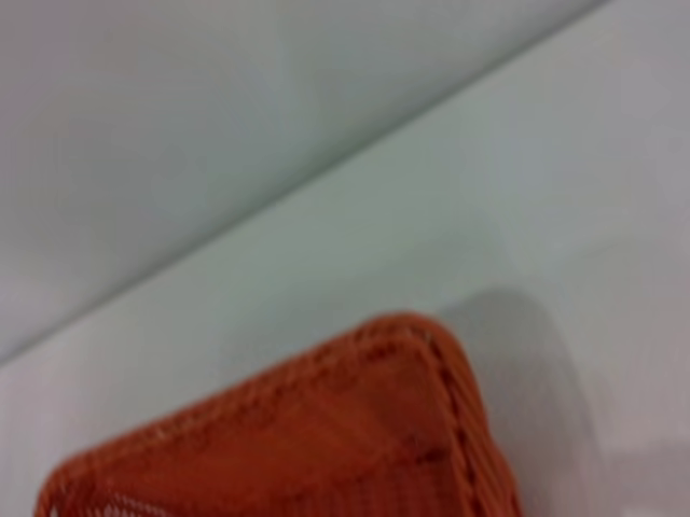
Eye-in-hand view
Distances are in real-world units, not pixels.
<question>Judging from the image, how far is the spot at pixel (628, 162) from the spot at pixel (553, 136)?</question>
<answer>4.6 cm.</answer>
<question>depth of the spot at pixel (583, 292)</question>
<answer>32.1 cm.</answer>
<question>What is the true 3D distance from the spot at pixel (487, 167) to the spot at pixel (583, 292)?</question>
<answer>9.8 cm.</answer>
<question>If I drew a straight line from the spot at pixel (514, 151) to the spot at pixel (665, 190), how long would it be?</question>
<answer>8.7 cm.</answer>
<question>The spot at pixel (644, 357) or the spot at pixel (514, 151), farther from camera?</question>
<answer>The spot at pixel (514, 151).</answer>
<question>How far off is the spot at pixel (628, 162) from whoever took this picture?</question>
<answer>33.2 cm.</answer>
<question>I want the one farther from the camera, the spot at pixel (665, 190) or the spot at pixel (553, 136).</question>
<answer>The spot at pixel (553, 136).</answer>
